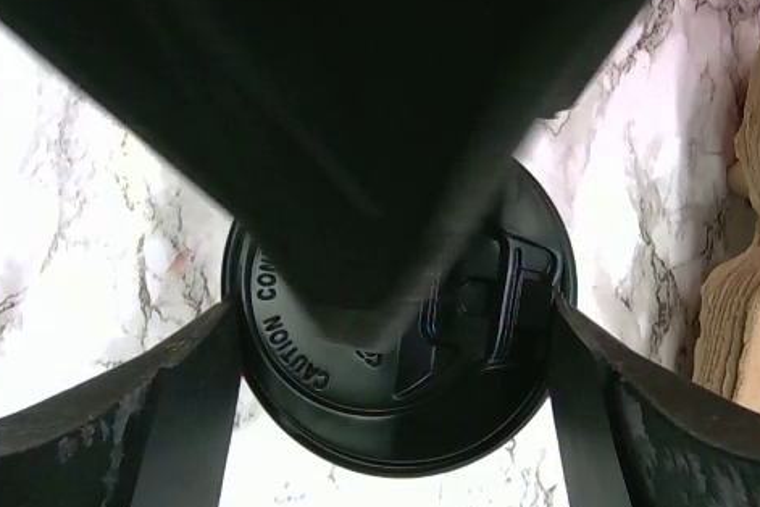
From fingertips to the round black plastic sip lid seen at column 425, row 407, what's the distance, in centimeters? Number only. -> 2.1
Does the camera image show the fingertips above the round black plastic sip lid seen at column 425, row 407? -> yes
